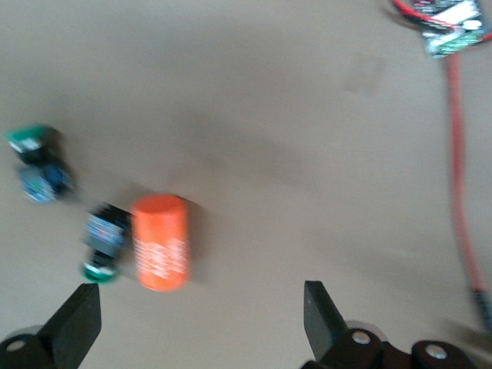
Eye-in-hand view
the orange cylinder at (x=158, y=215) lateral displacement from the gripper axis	left by 5 centimetres
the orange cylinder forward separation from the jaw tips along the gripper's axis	14 centimetres
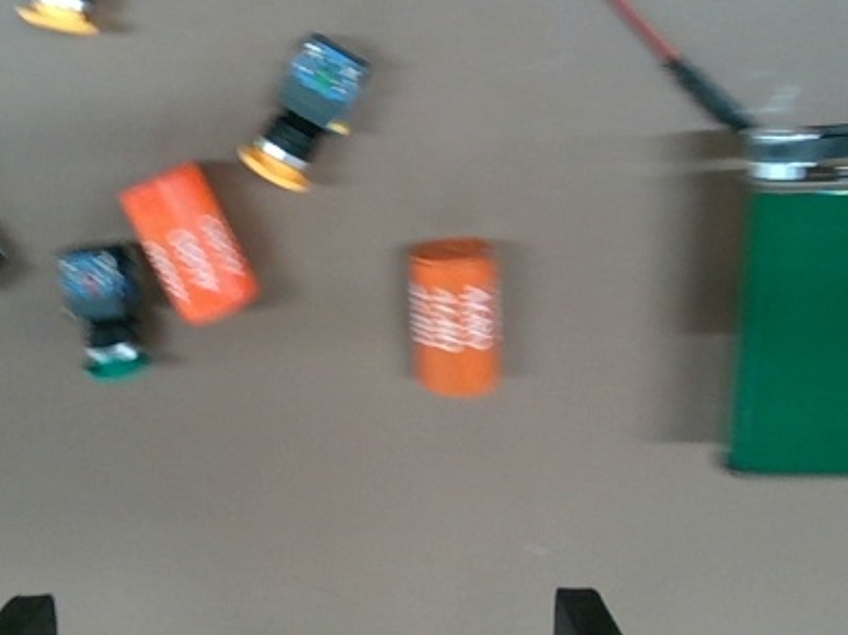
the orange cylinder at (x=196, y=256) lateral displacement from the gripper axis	left by 8 centimetres
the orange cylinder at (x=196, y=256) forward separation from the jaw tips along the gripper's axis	30 centimetres
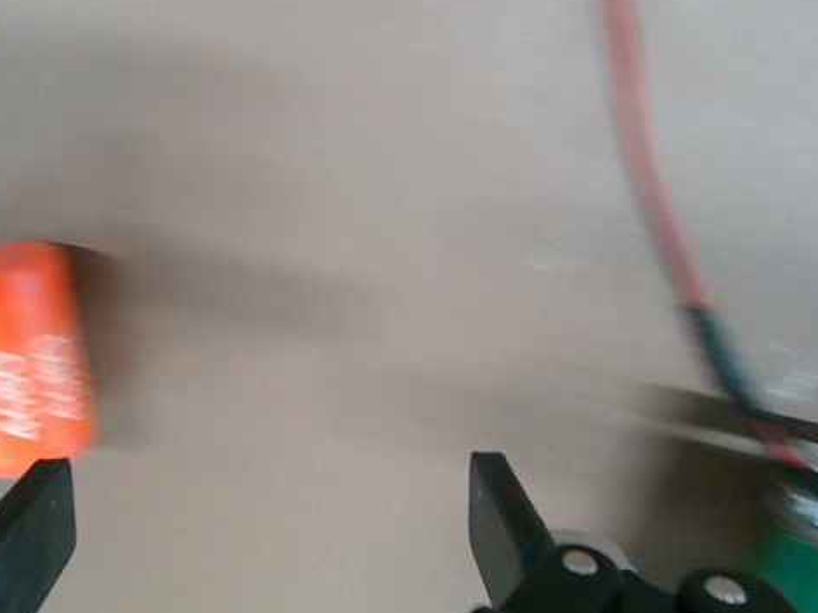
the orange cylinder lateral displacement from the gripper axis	left by 10 centimetres
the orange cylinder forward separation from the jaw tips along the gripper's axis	8 centimetres
